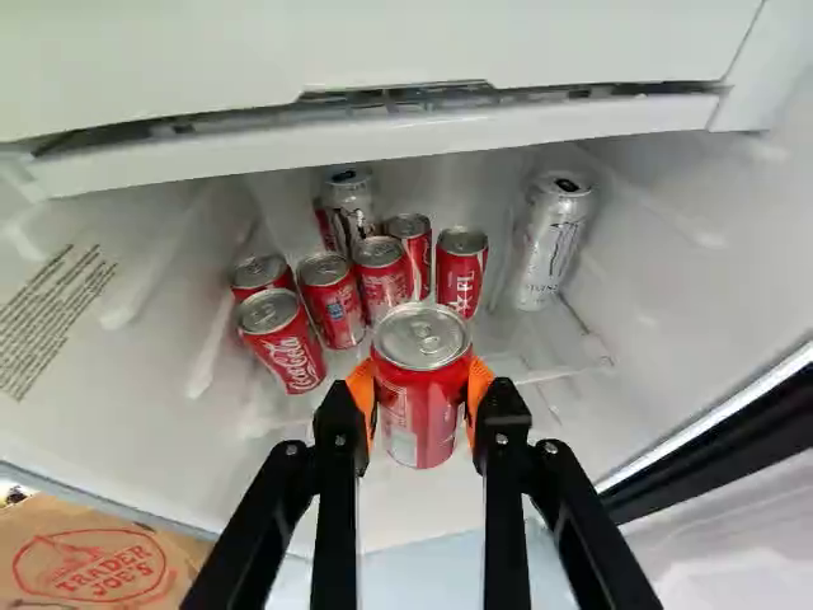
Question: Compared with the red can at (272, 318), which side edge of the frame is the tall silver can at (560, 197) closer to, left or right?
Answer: right

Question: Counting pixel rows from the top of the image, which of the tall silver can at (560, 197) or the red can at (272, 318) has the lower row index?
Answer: the tall silver can

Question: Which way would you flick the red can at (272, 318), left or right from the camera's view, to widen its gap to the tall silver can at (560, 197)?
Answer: left

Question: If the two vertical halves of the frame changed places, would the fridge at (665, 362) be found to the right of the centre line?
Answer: no

